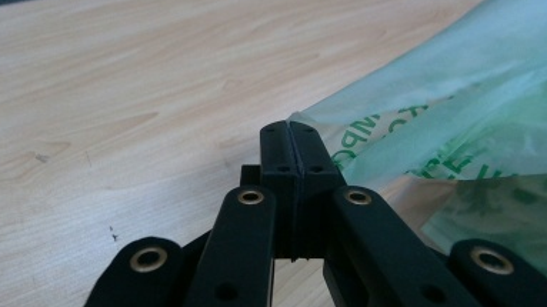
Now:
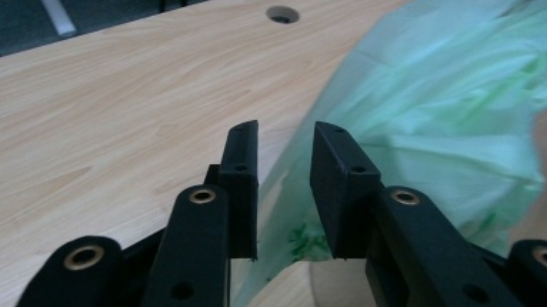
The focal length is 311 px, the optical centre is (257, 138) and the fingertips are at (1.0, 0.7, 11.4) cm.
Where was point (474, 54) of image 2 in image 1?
out of view
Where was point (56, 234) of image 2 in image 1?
[125, 173]
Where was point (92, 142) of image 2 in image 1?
[159, 88]
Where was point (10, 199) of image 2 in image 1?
[83, 133]
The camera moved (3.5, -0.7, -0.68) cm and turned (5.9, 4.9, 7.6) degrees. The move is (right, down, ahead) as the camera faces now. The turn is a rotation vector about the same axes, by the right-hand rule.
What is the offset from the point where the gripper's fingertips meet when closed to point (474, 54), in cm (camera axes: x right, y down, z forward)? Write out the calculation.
Match in image 1: out of view, so can't triangulate
Estimated depth ≈ 12.0 cm
Right of the camera = (x - centre x) × depth / focal length = (474 - 257) × 12.0 / 311 = 8.4 cm
Down from the camera = (y - centre y) × depth / focal length = (54 - 138) × 12.0 / 311 = -3.2 cm
Offset = (right, down, depth) - fingertips = (8.4, -3.2, 12.0) - (1.0, 0.7, 11.4) = (7.4, -3.9, 0.6) cm
Would the fingertips close on that exact spot? no
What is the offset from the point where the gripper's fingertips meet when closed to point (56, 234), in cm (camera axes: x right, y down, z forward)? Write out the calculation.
Match in image 1: (125, 173)
Lens distortion: small
With the camera's turn undone = (125, 173) rotated by (-5.9, -4.9, -7.6) degrees = (98, 228)
Parallax in x = 98 - 56 = 42 px
Pixels from centre = 98 - 257 = -159 px
Depth = (focal length × move right - pixels from centre × move ahead) / parallax = (311 × 3.5 - (-159) × (-0.68)) / 42 = (1088.5 - 108.12) / 42 = 980.38 / 42 = 23.3 cm
Right of the camera ≈ -15.2 cm
Down from the camera ≈ 7.3 cm
Offset = (right, down, depth) - fingertips = (-15.2, 7.3, 23.3) - (1.0, 0.7, 11.4) = (-16.2, 6.6, 11.9) cm
Would the fingertips close on that exact spot? no
